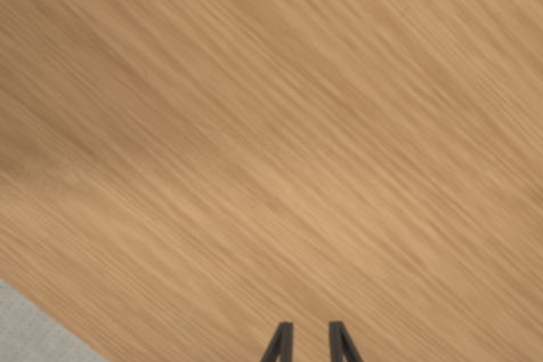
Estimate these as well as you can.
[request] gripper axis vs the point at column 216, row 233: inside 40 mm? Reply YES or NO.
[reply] NO.
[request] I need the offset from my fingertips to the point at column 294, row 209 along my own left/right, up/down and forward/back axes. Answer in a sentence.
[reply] Getting the fingertips onto the point at column 294, row 209 requires moving 9 mm left, 6 mm up and 103 mm forward.
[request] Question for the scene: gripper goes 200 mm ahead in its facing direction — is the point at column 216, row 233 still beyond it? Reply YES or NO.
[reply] NO.
